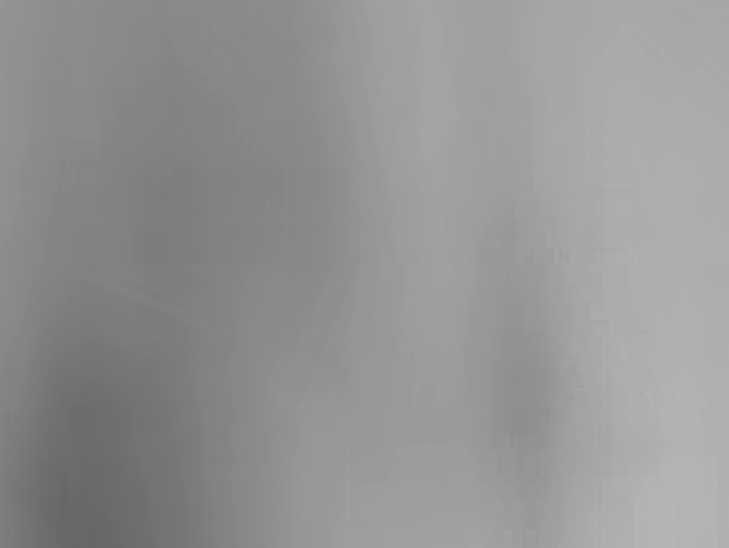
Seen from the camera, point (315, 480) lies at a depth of 28.1 cm.
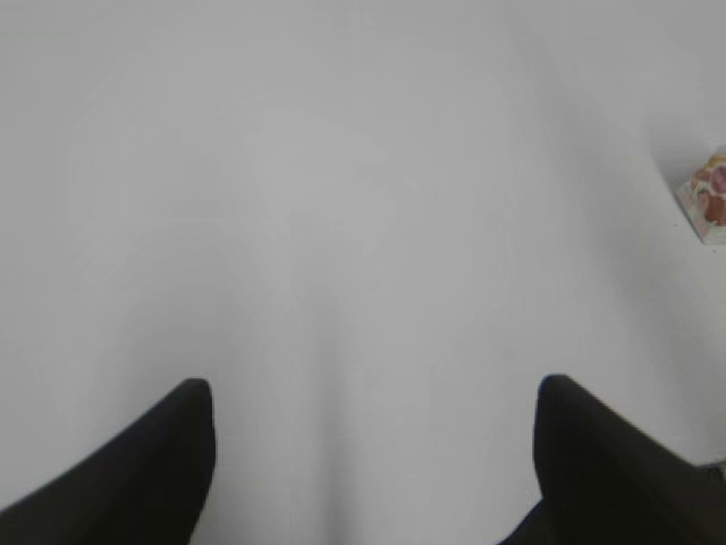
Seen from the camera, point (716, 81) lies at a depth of 52.8 cm.
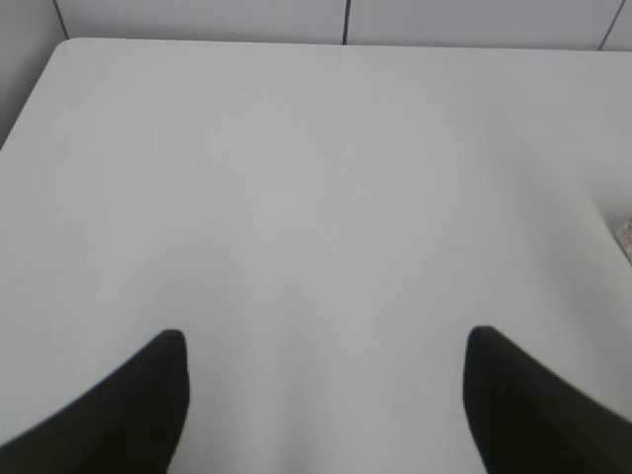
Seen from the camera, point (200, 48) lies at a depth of 66.7 cm.
